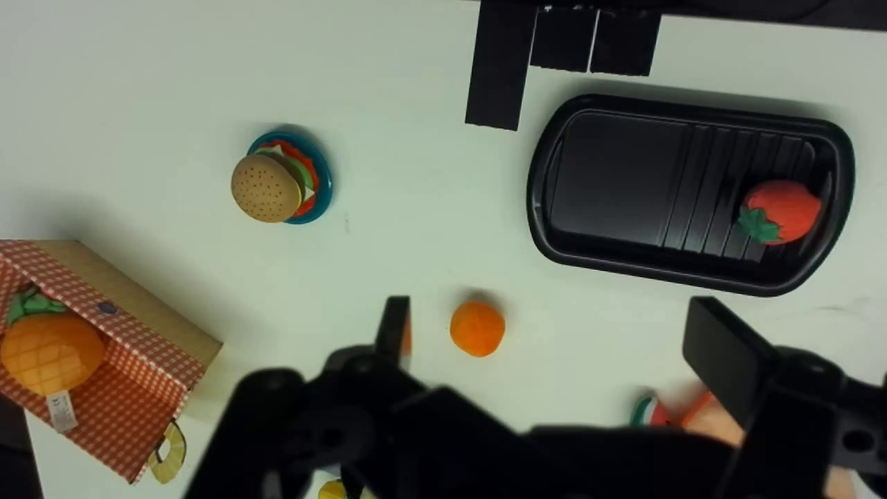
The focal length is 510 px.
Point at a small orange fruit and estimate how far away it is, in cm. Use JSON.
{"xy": [477, 328], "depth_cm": 50.6}
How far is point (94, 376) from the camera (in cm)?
65.7
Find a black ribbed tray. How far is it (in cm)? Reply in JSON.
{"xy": [617, 181], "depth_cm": 46.8}
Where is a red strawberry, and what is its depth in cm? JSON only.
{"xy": [783, 211], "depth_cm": 40.3}
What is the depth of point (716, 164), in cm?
44.6
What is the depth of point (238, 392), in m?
0.106
